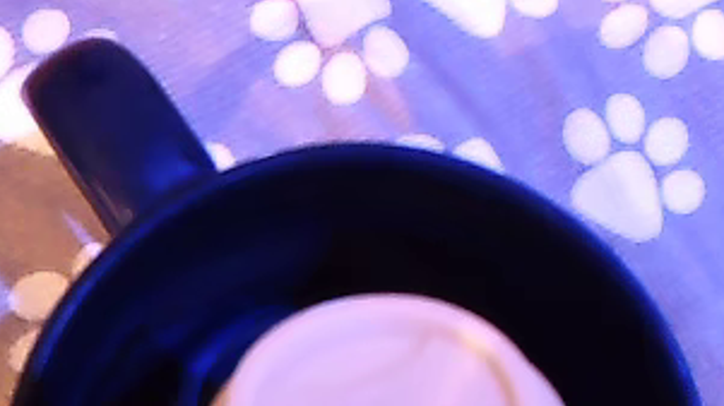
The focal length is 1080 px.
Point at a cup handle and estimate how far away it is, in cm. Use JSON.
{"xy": [104, 114], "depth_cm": 14.5}
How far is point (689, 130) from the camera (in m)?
0.24
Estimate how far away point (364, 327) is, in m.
0.11
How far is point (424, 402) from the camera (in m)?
0.10
